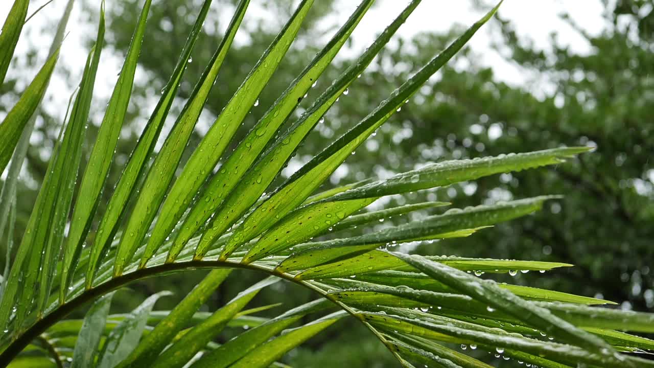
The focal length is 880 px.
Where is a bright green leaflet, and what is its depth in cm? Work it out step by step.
Location: (69, 167)
Edges: (38, 312), (103, 5)
Size in the image = √((103 − 38)² + (312 − 5)²) = 314 px
Real size ≈ 38.0 cm
Distance from the camera = focal length × real size / size in the image = 880 × 38.0 / 314 = 106.5 cm
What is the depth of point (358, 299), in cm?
103.4
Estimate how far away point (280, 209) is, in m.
1.018
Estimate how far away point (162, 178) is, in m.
1.059
